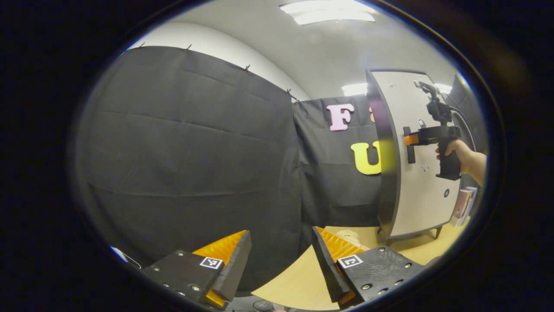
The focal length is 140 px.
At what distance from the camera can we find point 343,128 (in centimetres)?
130.0

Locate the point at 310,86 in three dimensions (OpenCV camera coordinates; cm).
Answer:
(85.6, -203.7, 302.3)

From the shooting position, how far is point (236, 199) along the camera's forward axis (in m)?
0.807

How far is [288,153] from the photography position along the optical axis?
132.5cm

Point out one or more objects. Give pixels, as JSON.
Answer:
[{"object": "tan table", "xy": [298, 277]}]

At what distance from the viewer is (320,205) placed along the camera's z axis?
1119 millimetres

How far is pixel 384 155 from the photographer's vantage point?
23.75 inches

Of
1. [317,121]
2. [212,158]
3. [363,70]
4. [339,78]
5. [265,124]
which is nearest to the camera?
[212,158]

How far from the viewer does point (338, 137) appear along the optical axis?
1272 millimetres

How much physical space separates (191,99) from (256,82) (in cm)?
75.9

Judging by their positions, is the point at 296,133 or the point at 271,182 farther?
the point at 296,133

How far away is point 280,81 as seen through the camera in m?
2.323

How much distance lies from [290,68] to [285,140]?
237.1cm

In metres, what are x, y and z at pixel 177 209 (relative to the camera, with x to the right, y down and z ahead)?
(-0.515, 0.315, 0.535)

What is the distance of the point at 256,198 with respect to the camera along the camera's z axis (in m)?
0.917

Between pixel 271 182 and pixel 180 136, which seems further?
pixel 271 182

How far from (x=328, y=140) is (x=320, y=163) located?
0.278 metres

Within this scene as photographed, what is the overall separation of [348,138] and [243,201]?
1.129 metres
